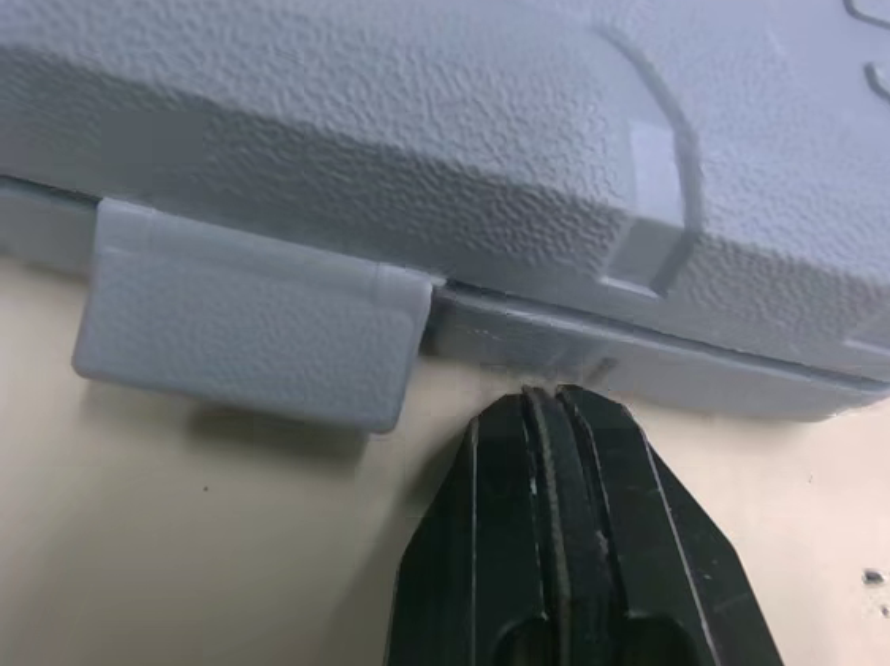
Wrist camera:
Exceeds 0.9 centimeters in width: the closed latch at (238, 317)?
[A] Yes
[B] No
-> A
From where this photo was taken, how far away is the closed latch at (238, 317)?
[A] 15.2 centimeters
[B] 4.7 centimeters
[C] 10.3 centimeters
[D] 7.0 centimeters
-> D
